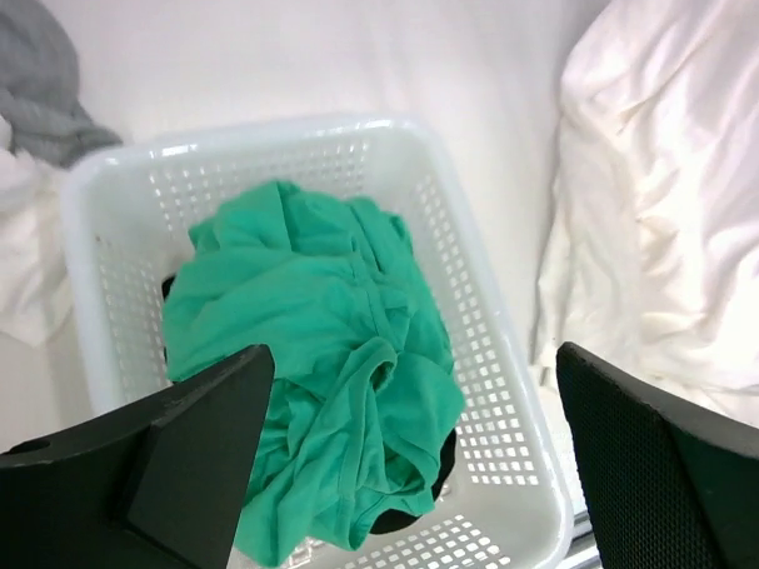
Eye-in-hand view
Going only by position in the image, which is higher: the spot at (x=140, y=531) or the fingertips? The fingertips are higher in the image.
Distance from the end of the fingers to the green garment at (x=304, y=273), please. Straight-line range from the fingertips to the green garment at (x=304, y=273): 16.3cm.
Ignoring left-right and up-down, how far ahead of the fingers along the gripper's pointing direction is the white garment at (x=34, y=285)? Along the gripper's pointing direction, the white garment at (x=34, y=285) lies ahead of the fingertips by 14.3cm.
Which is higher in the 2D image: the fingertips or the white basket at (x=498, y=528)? The fingertips are higher in the 2D image.
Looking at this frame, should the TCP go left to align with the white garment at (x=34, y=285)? Yes.
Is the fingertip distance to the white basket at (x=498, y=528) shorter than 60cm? Yes.
